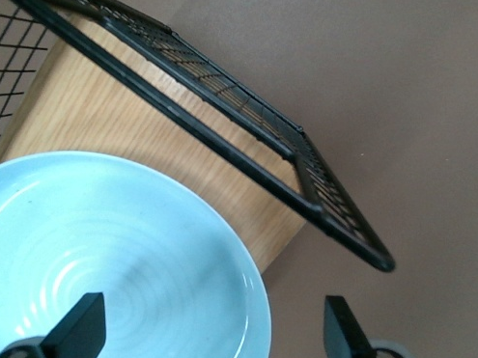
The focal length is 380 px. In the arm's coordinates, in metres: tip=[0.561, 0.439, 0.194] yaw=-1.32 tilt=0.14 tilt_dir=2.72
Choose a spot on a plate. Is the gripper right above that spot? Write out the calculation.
Plate: pixel (105, 255)
Where the gripper would land: (225, 273)
Offset right in the image ≈ -0.064 m
Offset up in the image ≈ 0.007 m
Image right, in the arm's axes = (cos(yaw), sin(yaw)) = (cos(-1.32), sin(-1.32)) = (0.248, -0.969)
Image up, in the arm's axes = (-sin(yaw), cos(yaw)) = (0.969, 0.248)
Move = offset right · image right + offset up · image up = -0.064 · (0.248, -0.969) + 0.007 · (0.969, 0.248) = (-0.009, 0.064) m
Target = tip + move = (0.561, 0.439) + (-0.009, 0.064) = (0.552, 0.503) m
Length of the move = √((-0.009)² + 0.064²) = 0.065 m
Lined up (within 0.02 m)? 0.065 ≥ 0.02, so no
